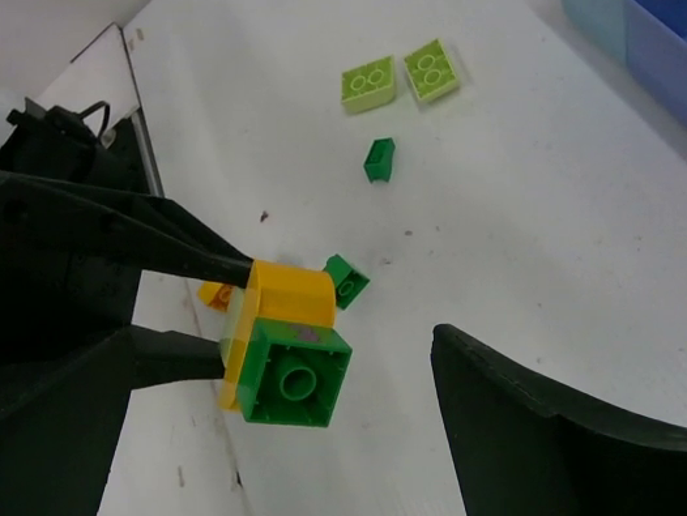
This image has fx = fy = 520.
[request] Please tell me the depth of the periwinkle bin @ (670,7) as seen from the camera. Report lengths in inches.
[reply] About 11.6 inches
[request] Given the gripper's current pointing direction, how far ahead of the fingertips is the yellow-orange block @ (281,293) in inches?
[reply] About 1.4 inches
[request] How far must the arm move sideways so the gripper is aligned with the periwinkle bin @ (670,7) in inches?
[reply] Right 8.7 inches
[request] How far is the dark green lego @ (348,281) from where the fingertips are in inches?
[reply] About 9.3 inches
[request] For this frame, decide whether the end effector is aligned with the green brick @ (293,371) to within 0.5 inches.
[reply] Nope
